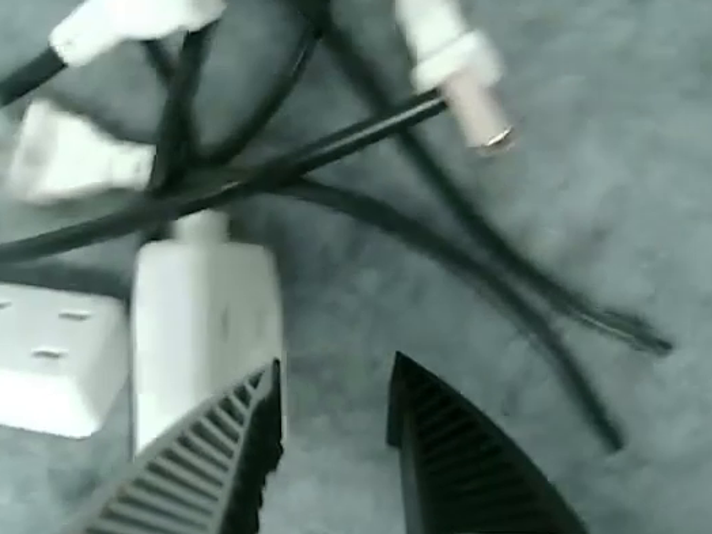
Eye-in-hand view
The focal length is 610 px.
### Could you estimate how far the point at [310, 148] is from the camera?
4.9 inches

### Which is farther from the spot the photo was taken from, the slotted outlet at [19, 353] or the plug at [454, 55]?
the slotted outlet

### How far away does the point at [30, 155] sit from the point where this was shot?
5.9 inches

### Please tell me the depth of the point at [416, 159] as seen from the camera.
5.4 inches

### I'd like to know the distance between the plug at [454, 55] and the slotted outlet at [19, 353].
4.5 inches

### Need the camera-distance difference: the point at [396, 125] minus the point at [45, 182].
-1.0 inches

